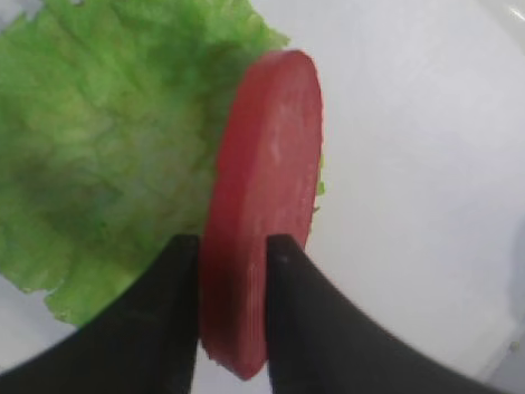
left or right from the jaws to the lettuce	Left
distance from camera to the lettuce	17.1 centimeters
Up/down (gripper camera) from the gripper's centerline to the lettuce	Up
